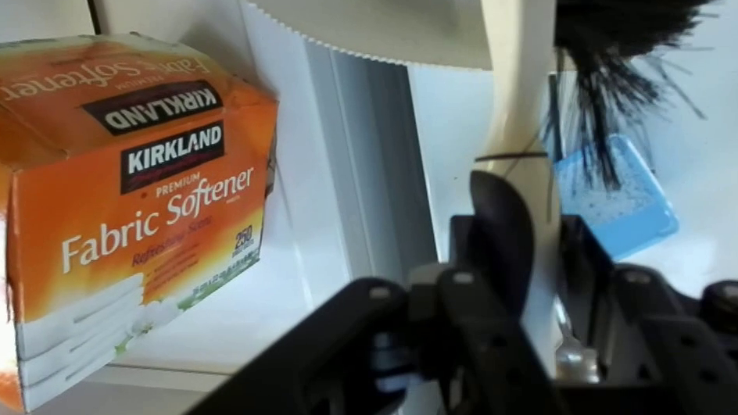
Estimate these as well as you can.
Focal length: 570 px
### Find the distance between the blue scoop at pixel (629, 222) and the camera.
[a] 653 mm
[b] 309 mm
b

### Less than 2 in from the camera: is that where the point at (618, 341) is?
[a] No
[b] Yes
a

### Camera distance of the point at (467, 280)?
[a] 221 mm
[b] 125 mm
b

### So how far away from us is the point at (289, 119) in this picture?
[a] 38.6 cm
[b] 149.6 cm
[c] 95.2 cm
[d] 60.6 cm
a

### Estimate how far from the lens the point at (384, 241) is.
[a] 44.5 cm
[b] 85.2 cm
a

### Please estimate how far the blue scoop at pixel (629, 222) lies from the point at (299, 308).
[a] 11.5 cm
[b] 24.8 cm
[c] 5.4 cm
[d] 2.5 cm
b

